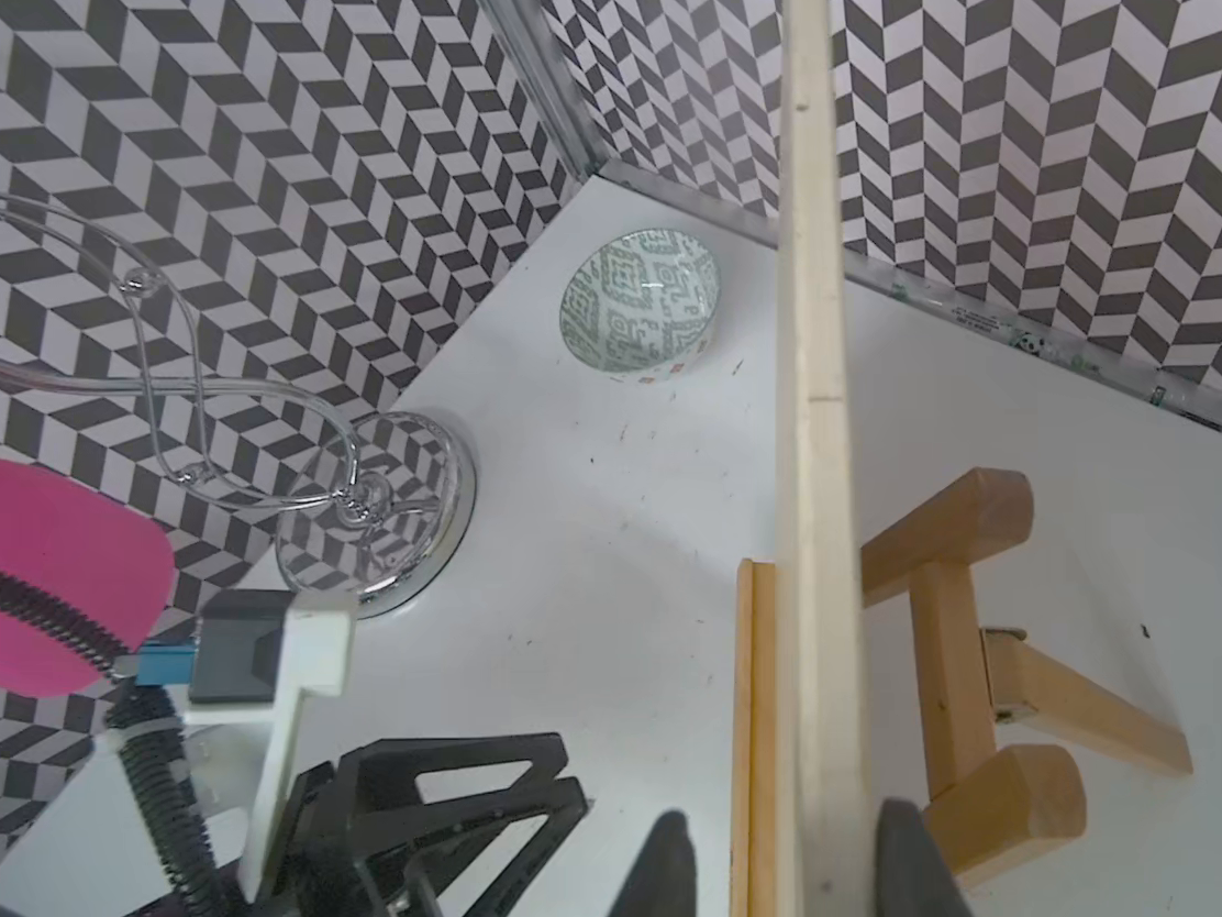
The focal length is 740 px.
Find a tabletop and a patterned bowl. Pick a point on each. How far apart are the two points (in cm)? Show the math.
Tabletop: at (615, 632), depth: about 46.9 cm
Patterned bowl: at (639, 304), depth: about 59.0 cm
Difference in the image plane: about 21.3 cm
Depth difference = 59.0 - 46.9 = 12.1 cm
Distance = sqrt(difference in the image plane^2 + depth difference^2) = sqrt(21.3^2 + 12.1^2) = 24.5 cm
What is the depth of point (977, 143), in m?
0.430
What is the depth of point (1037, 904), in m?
0.355
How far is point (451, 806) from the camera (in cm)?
26.7
